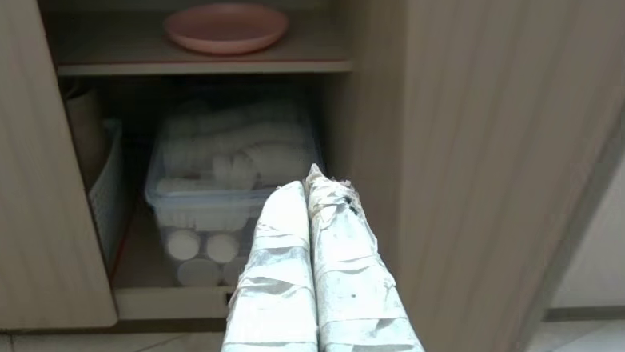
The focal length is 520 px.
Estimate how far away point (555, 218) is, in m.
0.324
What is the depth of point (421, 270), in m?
0.548
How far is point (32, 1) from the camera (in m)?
0.585
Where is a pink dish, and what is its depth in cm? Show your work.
Position in the image: (221, 27)
Opposite edges: (165, 29), (286, 29)
Apparent size = 286 - 165 = 121 px
Actual size ≈ 19.3 cm
Distance from the camera = focal length * actual size / apparent size = 520 * 19.3 / 121 = 82.9 cm
